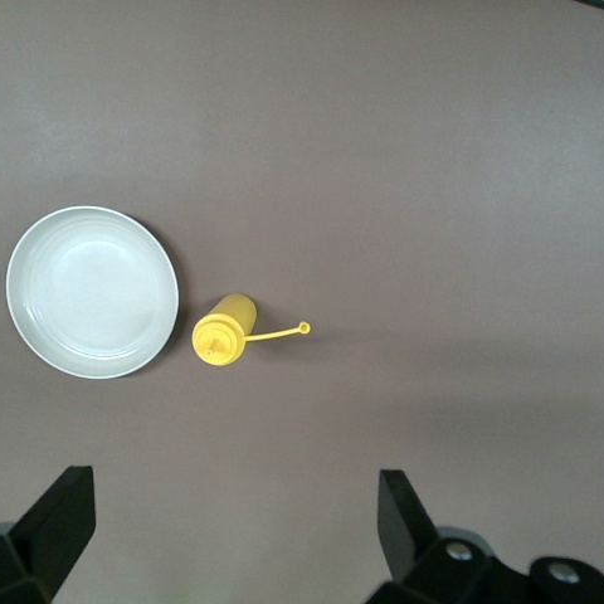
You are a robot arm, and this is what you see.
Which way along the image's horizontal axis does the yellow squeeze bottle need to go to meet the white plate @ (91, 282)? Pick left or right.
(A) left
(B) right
A

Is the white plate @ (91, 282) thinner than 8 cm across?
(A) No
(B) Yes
A

